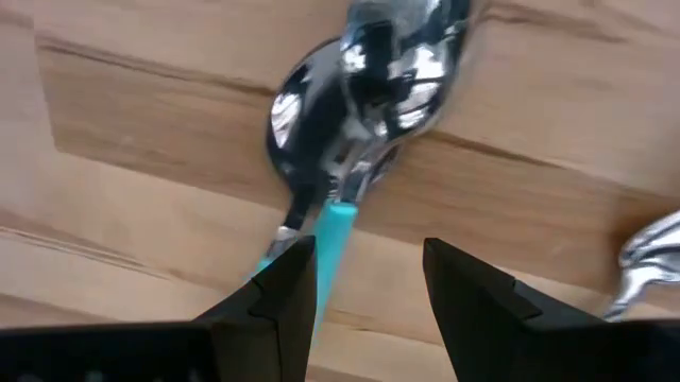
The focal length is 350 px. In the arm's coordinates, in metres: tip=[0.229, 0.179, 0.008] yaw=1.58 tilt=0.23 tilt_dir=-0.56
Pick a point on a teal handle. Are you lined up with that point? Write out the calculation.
Teal handle: pixel (334, 223)
Where the gripper would land: (382, 216)
Gap right in the image ≈ -0.016 m
Gap up in the image ≈ 0.001 m
Image right, in the arm's axes = (cos(yaw), sin(yaw)) = (cos(1.58), sin(1.58)) = (-0.009, 1.000)
Image up, in the arm's axes = (-sin(yaw), cos(yaw)) = (-1.000, -0.009)
Move = gap right × image right + gap up × image up = -0.016 × (-0.009, 1.000) + 0.001 × (-1.000, -0.009) = (-0.001, -0.016) m
New position = tip + move = (0.229, 0.179) + (-0.001, -0.016) = (0.228, 0.163) m
Distance to move = √((-0.001)² + (-0.016)²) = 0.016 m
Lined up (within 0.02 m)? 0.016 < 0.02, so yes
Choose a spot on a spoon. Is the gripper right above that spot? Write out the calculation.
Spoon: pixel (650, 253)
Where the gripper would land: (382, 216)
Gap right in the image ≈ 0.094 m
Gap up in the image ≈ -0.007 m
Image right, in the arm's axes = (cos(yaw), sin(yaw)) = (cos(1.58), sin(1.58)) = (-0.009, 1.000)
Image up, in the arm's axes = (-sin(yaw), cos(yaw)) = (-1.000, -0.009)
Move = gap right × image right + gap up × image up = 0.094 × (-0.009, 1.000) + (-0.007) × (-1.000, -0.009) = (0.006, 0.094) m
New position = tip + move = (0.229, 0.179) + (0.006, 0.094) = (0.235, 0.273) m
Distance to move = √(0.006² + 0.094²) = 0.094 m
Lined up (within 0.02 m)? 0.094 ≥ 0.02, so no
